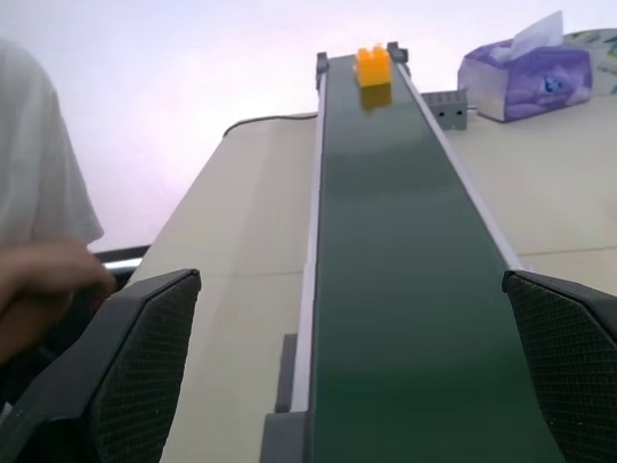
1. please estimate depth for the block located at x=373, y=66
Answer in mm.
Approx. 491 mm.
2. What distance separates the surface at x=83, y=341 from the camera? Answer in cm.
Approx. 6.7 cm.
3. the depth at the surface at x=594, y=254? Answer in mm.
Approx. 296 mm.
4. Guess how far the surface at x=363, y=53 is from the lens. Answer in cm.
Approx. 50.7 cm.
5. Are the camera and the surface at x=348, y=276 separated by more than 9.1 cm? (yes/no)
Yes.
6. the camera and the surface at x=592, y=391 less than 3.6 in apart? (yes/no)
Yes.
